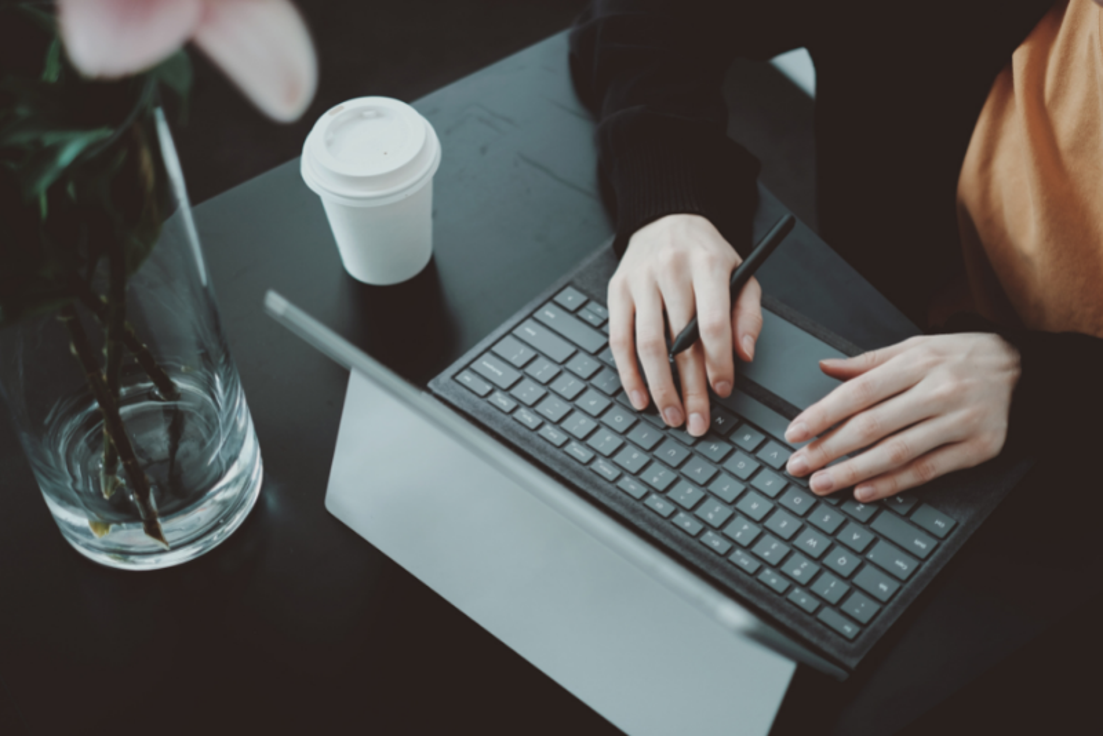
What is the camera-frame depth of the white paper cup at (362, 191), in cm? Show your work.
Opposite edges: (371, 96), (371, 285)
True size across the line of sight ≈ 13.6 cm
Apparent size = 285 - 96 = 189 px
Focal length ≈ 810 px
Depth = focal length * true size / apparent size = 810 * 13.6 / 189 = 58.3 cm
